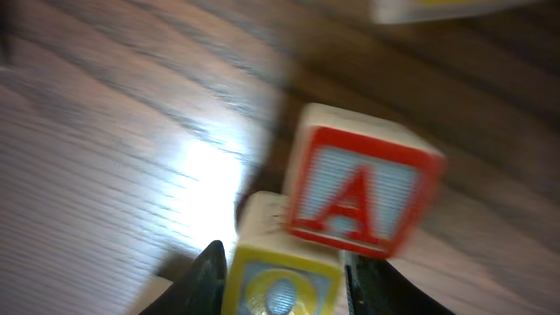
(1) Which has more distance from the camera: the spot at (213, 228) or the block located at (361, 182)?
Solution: spot at (213, 228)
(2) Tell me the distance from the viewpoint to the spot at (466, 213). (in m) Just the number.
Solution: 0.095
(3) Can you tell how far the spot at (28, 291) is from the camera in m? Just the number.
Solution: 0.129
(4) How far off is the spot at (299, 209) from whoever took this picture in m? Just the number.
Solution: 0.067
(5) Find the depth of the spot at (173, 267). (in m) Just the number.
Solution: 0.116
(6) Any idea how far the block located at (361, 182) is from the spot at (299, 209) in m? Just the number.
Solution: 0.016
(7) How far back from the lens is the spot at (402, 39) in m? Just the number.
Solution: 0.080
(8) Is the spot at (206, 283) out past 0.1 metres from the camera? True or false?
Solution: False.
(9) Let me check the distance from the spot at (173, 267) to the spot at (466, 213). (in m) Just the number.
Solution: 0.112
